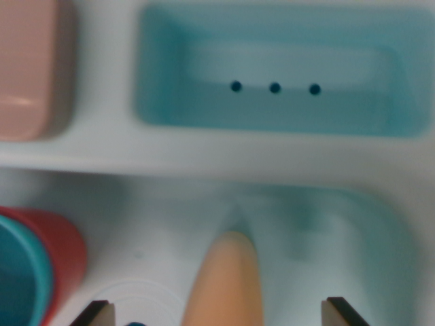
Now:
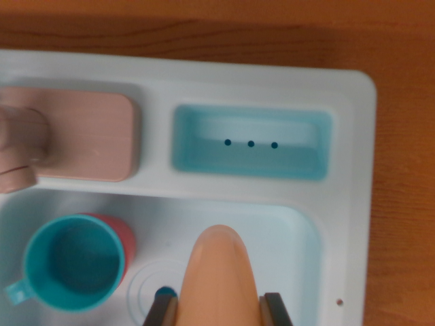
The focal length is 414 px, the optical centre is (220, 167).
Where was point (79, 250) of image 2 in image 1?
out of view
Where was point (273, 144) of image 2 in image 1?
[313, 87]
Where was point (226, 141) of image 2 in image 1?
[234, 85]
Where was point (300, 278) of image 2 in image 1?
hidden
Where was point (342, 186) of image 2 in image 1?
out of view
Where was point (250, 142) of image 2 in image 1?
[274, 86]
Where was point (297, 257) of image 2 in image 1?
[347, 275]
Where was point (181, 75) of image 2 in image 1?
out of view
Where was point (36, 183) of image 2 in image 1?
out of view
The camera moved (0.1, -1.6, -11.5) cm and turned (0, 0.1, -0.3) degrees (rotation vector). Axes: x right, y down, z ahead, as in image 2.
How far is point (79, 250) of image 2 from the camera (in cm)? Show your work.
Same point in image 1: out of view, so can't triangulate
Depth by eye ≈ 29.5 cm
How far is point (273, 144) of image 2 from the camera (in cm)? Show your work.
Same point in image 1: (313, 87)
Lens distortion: small
With the camera's turn undone = (313, 87) rotated by (0, -0.1, 0.3) degrees = (313, 88)
Parallax in y = 88 − 144 = -56 px
Pixels from centre = 88 − 167 = -79 px
Depth = (focal length × move down − pixels from centre × move ahead) / parallax = (414 × (-1.6) − (-79) × (-11.5)) / (-56) = (-662.4 − 908.5) / (-56) = -1570.9 / (-56) = 28.1 cm
